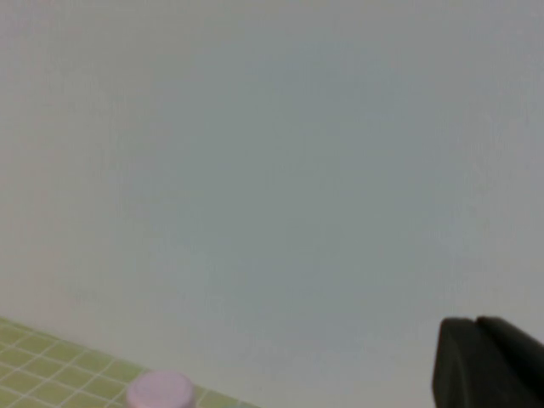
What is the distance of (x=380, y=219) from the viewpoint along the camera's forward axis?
1.616 feet

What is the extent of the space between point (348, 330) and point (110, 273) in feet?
0.966

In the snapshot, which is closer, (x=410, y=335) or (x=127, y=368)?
(x=410, y=335)

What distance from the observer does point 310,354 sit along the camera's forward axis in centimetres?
56.1

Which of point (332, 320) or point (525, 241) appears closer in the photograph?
point (525, 241)

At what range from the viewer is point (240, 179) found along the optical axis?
1.751 feet

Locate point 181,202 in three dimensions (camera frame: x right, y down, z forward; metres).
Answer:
(-0.093, -0.009, 0.567)

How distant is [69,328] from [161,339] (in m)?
0.138

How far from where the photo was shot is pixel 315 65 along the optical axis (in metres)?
0.476

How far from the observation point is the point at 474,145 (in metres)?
0.447

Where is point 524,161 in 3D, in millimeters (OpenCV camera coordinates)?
(218, -41, 437)

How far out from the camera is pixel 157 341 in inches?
24.85

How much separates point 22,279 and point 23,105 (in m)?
0.230

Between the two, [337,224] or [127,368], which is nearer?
[337,224]

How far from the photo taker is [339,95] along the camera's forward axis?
1.558 ft

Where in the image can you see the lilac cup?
[159, 389]

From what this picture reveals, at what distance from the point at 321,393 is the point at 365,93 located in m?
0.325

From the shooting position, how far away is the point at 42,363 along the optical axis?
0.635 m
